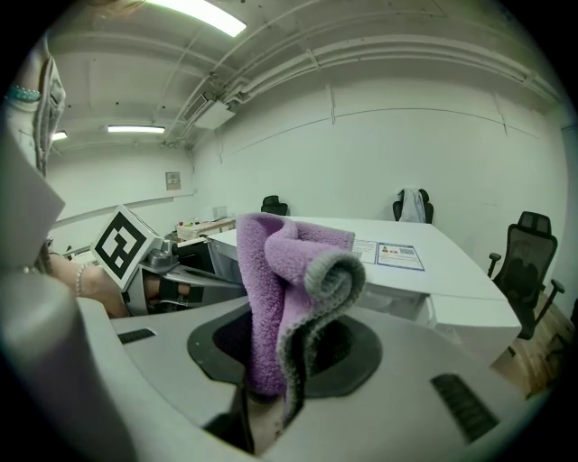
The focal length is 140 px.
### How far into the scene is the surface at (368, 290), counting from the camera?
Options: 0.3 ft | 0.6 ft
0.3 ft

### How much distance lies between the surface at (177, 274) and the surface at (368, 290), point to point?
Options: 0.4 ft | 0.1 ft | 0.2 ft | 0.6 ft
0.6 ft

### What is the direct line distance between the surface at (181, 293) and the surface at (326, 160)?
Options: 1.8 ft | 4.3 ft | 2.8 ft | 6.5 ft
6.5 ft

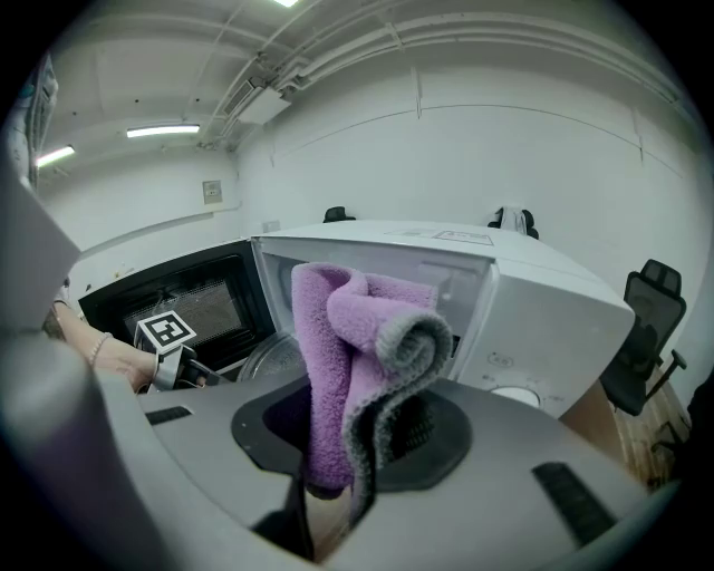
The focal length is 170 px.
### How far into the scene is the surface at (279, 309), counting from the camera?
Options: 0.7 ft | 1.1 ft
1.1 ft

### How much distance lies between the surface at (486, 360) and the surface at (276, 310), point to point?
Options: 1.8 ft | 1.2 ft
1.2 ft

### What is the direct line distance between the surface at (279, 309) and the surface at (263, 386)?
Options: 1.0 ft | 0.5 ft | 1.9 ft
1.0 ft

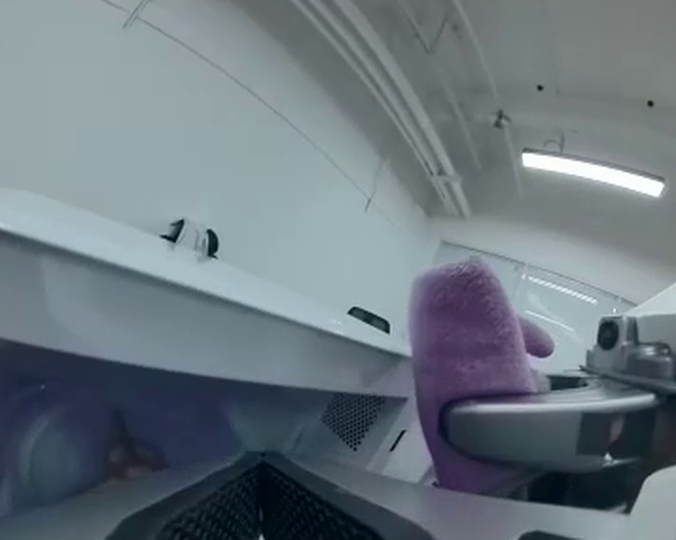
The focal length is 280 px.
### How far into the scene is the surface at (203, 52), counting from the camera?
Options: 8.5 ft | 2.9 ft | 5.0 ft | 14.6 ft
5.0 ft

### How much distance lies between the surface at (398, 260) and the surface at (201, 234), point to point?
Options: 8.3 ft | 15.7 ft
8.3 ft

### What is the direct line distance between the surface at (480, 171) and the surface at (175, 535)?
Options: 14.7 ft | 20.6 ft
14.7 ft

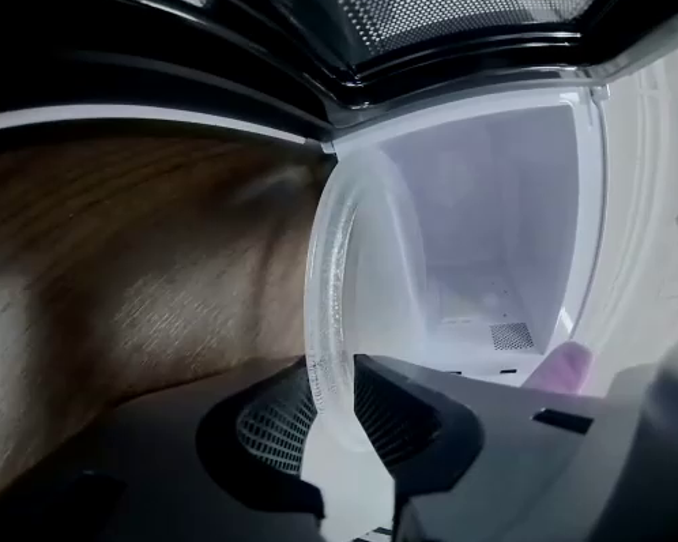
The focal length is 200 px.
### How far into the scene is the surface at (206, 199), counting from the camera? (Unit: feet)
0.3 ft

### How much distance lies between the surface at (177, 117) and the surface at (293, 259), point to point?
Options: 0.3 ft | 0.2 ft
0.3 ft

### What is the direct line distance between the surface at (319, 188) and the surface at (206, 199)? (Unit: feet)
0.3 ft

